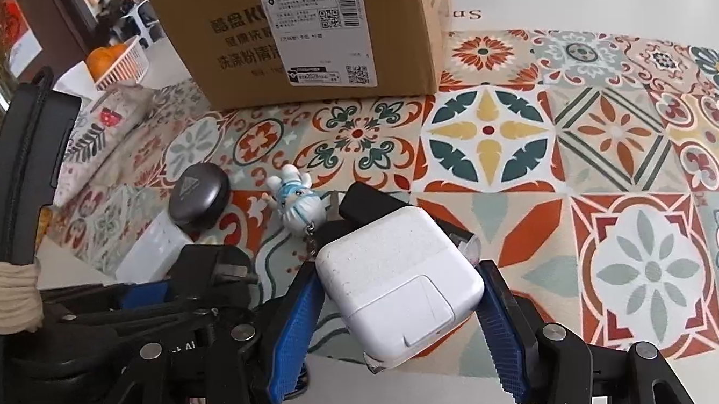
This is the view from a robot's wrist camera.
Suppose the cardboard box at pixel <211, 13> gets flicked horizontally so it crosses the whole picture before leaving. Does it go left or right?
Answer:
right
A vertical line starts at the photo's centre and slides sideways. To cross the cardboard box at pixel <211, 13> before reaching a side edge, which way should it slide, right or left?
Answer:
left
